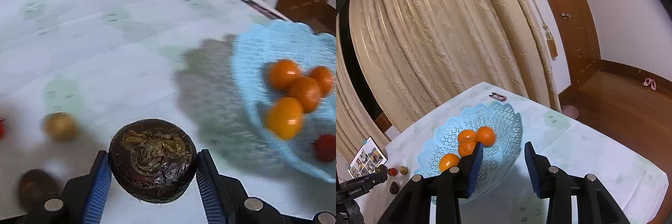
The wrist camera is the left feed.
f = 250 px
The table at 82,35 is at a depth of 33 cm.
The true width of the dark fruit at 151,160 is 4 cm.
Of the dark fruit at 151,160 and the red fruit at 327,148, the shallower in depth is the dark fruit.
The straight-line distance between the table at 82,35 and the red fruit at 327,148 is 33 cm.
